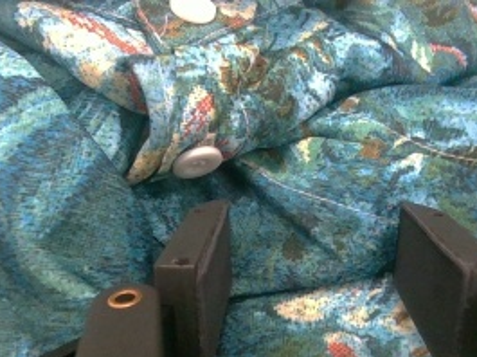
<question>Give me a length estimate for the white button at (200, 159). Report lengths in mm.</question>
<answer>Roughly 11 mm</answer>
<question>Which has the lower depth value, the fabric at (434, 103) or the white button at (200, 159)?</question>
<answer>The white button</answer>
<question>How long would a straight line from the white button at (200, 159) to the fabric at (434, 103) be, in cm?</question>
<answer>Roughly 7.4 cm</answer>
